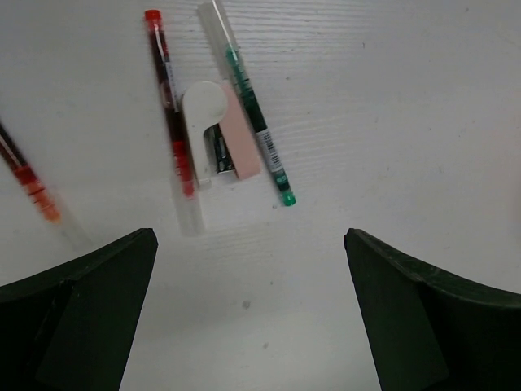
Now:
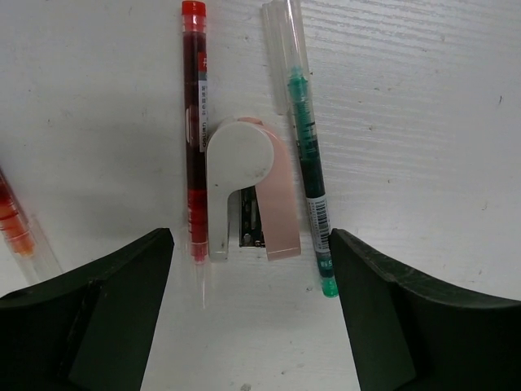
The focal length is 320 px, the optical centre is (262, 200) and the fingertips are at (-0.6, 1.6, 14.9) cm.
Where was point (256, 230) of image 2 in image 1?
[226, 157]
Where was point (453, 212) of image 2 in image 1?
[356, 127]
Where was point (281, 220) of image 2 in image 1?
[242, 147]
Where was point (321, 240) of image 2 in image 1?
[273, 162]
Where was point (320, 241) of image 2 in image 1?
[272, 162]
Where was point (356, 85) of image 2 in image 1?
[271, 51]
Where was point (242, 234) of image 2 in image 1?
[218, 162]
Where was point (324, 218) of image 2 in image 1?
[271, 145]
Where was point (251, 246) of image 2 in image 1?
[225, 170]
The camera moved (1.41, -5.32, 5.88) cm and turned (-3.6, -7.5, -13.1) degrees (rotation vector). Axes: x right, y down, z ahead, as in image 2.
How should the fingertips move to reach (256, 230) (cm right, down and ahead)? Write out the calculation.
In image 1: (226, 157)
Lens distortion: small
With the camera's turn undone = (226, 157) rotated by (3.6, 7.5, 13.1) degrees = (281, 134)
Disparity in y = 134 − 230 = -96 px
Pixels from centre = 134 − 200 = -66 px
Depth = (focal length × move down − pixels from centre × move ahead) ÷ disparity = (320 × (-5.32) − (-66) × 5.88) ÷ (-96) = (-1702.4 − (-388.08)) ÷ (-96) = -1314.32 ÷ (-96) = 13.7 cm
Right of the camera = (x − centre x) × depth ÷ focal length = (256 − 262) × 13.7 ÷ 320 = -0.3 cm
Down from the camera = (y − centre y) × depth ÷ focal length = (230 − 200) × 13.7 ÷ 320 = 1.3 cm
From the fingertips = (right, down, depth) − fingertips = (-0.3, 1.3, 13.7) − (-0.6, 1.6, 14.9) = (0.3, -0.3, -1.2) cm
Between the fingers? maybe
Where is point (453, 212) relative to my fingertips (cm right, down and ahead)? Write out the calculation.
In image 1: (356, 127)
Lens distortion: small
With the camera's turn undone = (356, 127) rotated by (3.6, 7.5, 13.1) degrees = (423, 131)
Disparity in y = 131 − 212 = -81 px
Pixels from centre = 131 − 200 = -69 px
Depth = (focal length × move down − pixels from centre × move ahead) ÷ disparity = (320 × (-5.32) − (-69) × 5.88) ÷ (-81) = (-1702.4 − (-405.72)) ÷ (-81) = -1296.68 ÷ (-81) = 16.0 cm
Right of the camera = (x − centre x) × depth ÷ focal length = (453 − 262) × 16.0 ÷ 320 = 9.6 cm
Down from the camera = (y − centre y) × depth ÷ focal length = (212 − 200) × 16.0 ÷ 320 = 0.6 cm
From the fingertips = (right, down, depth) − fingertips = (9.6, 0.6, 16.0) − (-0.6, 1.6, 14.9) = (10.2, -1.0, 1.1) cm
Between the fingers? no
